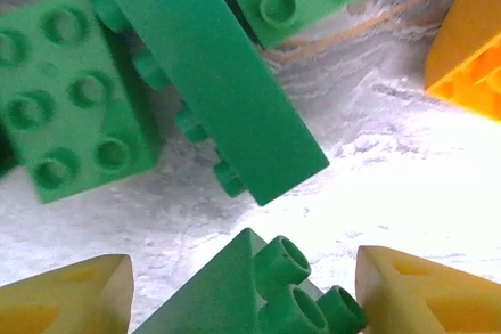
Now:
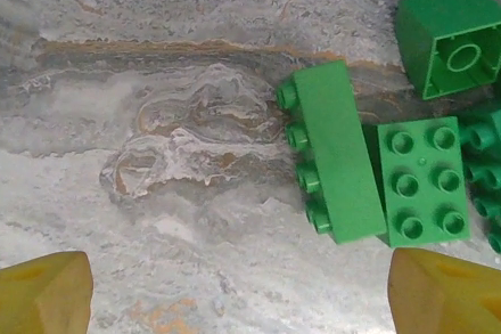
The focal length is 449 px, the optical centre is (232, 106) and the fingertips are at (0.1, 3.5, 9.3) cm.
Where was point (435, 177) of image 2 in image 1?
[77, 89]
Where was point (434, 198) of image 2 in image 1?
[81, 123]
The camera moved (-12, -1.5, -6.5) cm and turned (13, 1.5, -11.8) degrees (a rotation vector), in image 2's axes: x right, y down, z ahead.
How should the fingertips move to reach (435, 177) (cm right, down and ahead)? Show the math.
In image 1: (77, 89)
Lens distortion: small
Without the rotation = (77, 89) rotated by (-13, -1.5, 11.8) degrees = (59, 158)
Parallax in x = 59 − 435 = -376 px
Pixels from centre = 59 − 232 = -173 px
Depth = (focal length × move right − pixels from centre × move ahead) / parallax = (449 × (-12) − (-173) × (-6.5)) / (-376) = (-5388 − 1124.5) / (-376) = -6512.5 / (-376) = 17.3 cm
Right of the camera = (x − centre x) × depth / focal length = (435 − 232) × 17.3 / 449 = 7.8 cm
Down from the camera = (y − centre y) × depth / focal length = (177 − 106) × 17.3 / 449 = 2.7 cm
From the fingertips = (right, down, depth) − fingertips = (7.8, 2.7, 17.3) − (0.1, 3.5, 9.3) = (7.7, -0.8, 8.0) cm
Between the fingers? no
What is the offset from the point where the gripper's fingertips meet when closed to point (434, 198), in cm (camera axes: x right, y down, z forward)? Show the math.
In image 1: (81, 123)
Lens distortion: small
Without the rotation = (81, 123) rotated by (-13, -1.5, 11.8) degrees = (53, 193)
Parallax in x = 53 − 434 = -381 px
Pixels from centre = 53 − 232 = -179 px
Depth = (focal length × move right − pixels from centre × move ahead) / parallax = (449 × (-12) − (-179) × (-6.5)) / (-381) = (-5388 − 1163.5) / (-381) = -6551.5 / (-381) = 17.2 cm
Right of the camera = (x − centre x) × depth / focal length = (434 − 232) × 17.2 / 449 = 7.7 cm
Down from the camera = (y − centre y) × depth / focal length = (198 − 106) × 17.2 / 449 = 3.5 cm
From the fingertips = (right, down, depth) − fingertips = (7.7, 3.5, 17.2) − (0.1, 3.5, 9.3) = (7.6, 0.0, 7.9) cm
Between the fingers? no
